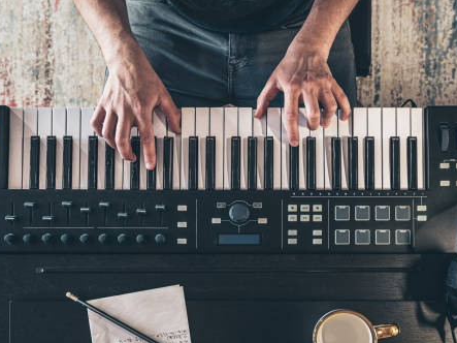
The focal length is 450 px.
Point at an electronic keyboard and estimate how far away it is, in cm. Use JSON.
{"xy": [240, 185], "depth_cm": 74.5}
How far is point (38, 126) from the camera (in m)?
0.754
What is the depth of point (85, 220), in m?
0.742
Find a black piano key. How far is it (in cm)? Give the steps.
Location: (34, 163)
Edges: (34, 188), (35, 135)
Size in the image = sqrt((35 - 34)**2 + (188 - 135)**2) = 53 px
Actual size ~ 8.8 cm
Distance from the camera = focal length * actual size / size in the image = 450 * 8.8 / 53 = 74.7 cm
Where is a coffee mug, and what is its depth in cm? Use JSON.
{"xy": [348, 339], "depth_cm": 70.1}
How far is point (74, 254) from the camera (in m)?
0.747
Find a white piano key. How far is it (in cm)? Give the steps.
Location: (403, 145)
Edges: (403, 107), (403, 189)
Size in the image = 189 - 107 = 82 px
Actual size ~ 13.7 cm
Distance from the camera = focal length * actual size / size in the image = 450 * 13.7 / 82 = 75.2 cm
